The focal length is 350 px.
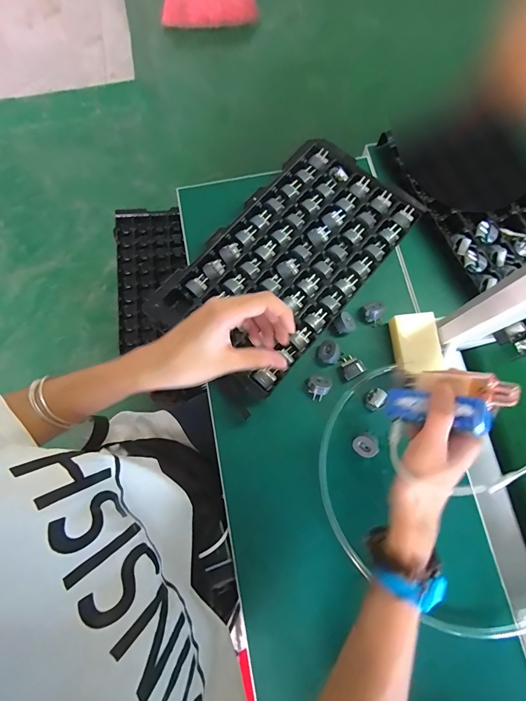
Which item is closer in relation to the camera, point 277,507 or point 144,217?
point 277,507

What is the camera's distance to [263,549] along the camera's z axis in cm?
41.4

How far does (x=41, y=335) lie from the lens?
1324 mm

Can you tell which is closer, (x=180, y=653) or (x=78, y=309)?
(x=180, y=653)

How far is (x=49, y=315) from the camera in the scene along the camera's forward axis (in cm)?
131.9

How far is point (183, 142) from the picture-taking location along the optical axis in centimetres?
150.5

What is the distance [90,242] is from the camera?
4.595 feet

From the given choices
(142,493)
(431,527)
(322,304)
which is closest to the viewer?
(431,527)

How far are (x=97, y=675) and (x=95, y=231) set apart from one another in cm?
150.0

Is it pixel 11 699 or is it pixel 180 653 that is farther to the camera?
pixel 180 653

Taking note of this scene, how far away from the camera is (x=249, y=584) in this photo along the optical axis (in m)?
0.409

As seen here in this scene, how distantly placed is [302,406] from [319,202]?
0.287m

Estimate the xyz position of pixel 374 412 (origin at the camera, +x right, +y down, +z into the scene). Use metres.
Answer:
(0.140, 0.078, 0.434)

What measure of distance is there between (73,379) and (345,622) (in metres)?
0.362

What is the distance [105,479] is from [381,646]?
0.871ft

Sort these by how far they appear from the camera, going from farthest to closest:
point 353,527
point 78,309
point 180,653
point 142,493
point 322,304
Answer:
1. point 78,309
2. point 322,304
3. point 353,527
4. point 142,493
5. point 180,653

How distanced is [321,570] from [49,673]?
282 mm

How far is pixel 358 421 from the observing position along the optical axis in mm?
432

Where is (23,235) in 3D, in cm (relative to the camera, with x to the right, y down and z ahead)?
(-97.2, -46.9, 140.3)

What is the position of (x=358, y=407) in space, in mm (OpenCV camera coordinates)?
(121, 72, 437)

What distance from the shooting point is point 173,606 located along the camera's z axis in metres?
0.267

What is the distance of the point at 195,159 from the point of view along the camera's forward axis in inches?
60.81

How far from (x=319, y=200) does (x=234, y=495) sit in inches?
16.37
